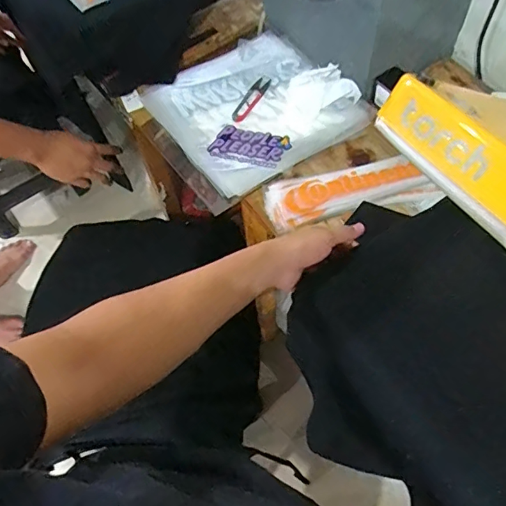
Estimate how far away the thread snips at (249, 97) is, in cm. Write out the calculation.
Endpoints: (266, 77), (233, 121)
Actual size ≈ 10.1 cm
Size in the image = sqrt((266 - 233)^2 + (121 - 77)^2) = 55 px
Focal length ≈ 480 px
Distance = focal length * actual size / size in the image = 480 * 10.1 / 55 = 88.1 cm
